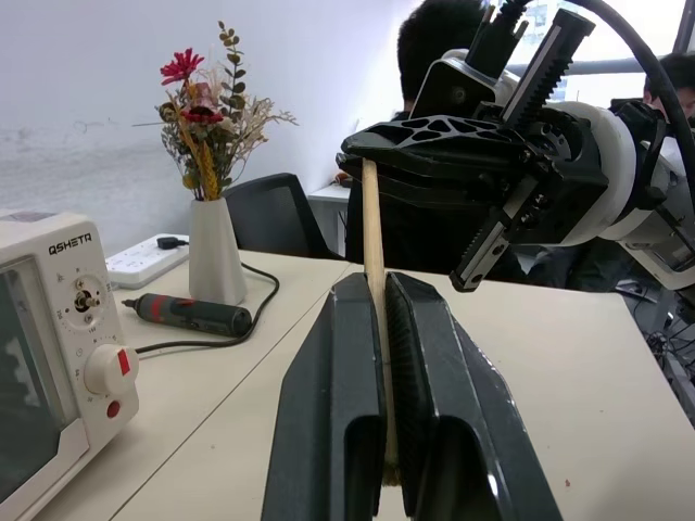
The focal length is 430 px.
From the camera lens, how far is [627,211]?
0.621 feet

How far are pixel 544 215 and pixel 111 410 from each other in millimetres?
331

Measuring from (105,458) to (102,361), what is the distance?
0.097 meters

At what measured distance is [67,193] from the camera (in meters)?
0.648

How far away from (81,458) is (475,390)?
0.337 metres

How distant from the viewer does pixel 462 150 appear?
152mm

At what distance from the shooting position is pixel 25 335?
25.4cm

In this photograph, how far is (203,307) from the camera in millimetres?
530

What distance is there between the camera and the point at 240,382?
1.444 feet

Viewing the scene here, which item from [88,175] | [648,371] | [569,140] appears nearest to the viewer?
[569,140]

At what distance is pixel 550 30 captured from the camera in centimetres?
17.3

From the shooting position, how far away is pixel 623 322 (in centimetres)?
54.1

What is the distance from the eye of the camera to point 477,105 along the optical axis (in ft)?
0.682

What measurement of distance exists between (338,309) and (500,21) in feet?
0.636

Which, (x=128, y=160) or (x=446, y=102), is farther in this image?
(x=128, y=160)

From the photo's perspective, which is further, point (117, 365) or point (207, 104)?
point (207, 104)

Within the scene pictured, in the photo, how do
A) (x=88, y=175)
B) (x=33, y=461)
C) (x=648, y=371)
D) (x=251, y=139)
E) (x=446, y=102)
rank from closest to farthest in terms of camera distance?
1. (x=446, y=102)
2. (x=33, y=461)
3. (x=648, y=371)
4. (x=251, y=139)
5. (x=88, y=175)

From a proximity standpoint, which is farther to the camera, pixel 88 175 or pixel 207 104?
pixel 88 175

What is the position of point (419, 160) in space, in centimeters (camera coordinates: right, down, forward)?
(2.7, -3.4, 14.2)

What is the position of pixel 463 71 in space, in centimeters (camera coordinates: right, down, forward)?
(6.1, -9.5, 20.7)

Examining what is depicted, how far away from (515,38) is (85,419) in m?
0.362

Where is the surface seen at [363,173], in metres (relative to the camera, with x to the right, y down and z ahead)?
(0.008, -0.030, 0.144)

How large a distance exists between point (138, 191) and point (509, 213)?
732 millimetres
